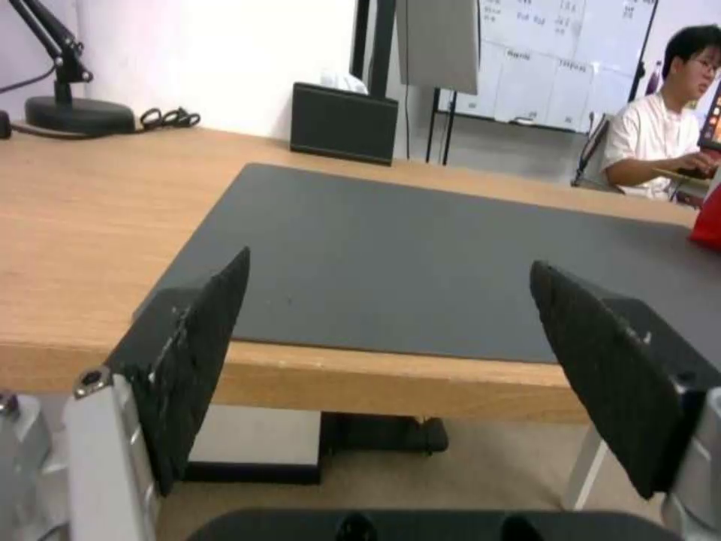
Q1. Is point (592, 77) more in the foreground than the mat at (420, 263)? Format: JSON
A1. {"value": false}

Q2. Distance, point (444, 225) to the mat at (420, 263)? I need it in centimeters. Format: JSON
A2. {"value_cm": 13.2}

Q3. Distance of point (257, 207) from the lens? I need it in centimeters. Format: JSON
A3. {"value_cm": 40.6}

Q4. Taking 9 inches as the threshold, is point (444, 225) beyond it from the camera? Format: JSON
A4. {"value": true}

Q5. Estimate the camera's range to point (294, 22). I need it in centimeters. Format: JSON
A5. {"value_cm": 76.0}

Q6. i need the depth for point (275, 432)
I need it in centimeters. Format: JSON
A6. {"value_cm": 108.7}

